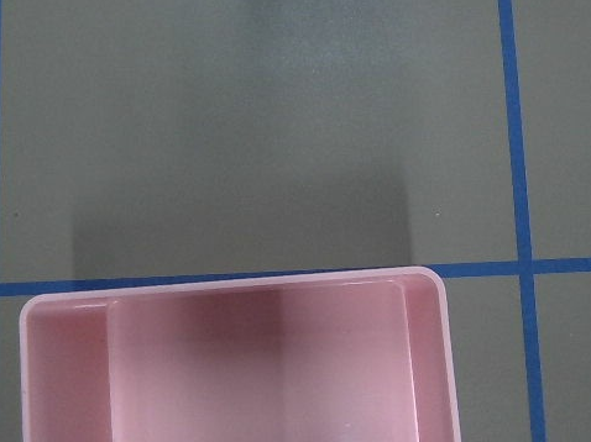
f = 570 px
1. Guess how far the spot at pixel (395, 180) is from the lens. In cm, please.
roughly 42.7 cm
2. Any idea how far the spot at pixel (420, 330) is from the spot at pixel (261, 327) (cm)?
roughly 11.6 cm
3. What distance is the spot at pixel (261, 327) from the camera at (cm)?
roughly 42.6 cm
4. What's the camera depth reading for the spot at pixel (367, 406) (cm)?
roughly 41.7 cm
5. Check whether the distance from the camera to the spot at pixel (424, 399) exceeds 80 cm. Write 1 for yes and 0 for no.
0
6. From the camera, how far is the spot at pixel (420, 330) (cm)?
roughly 38.8 cm
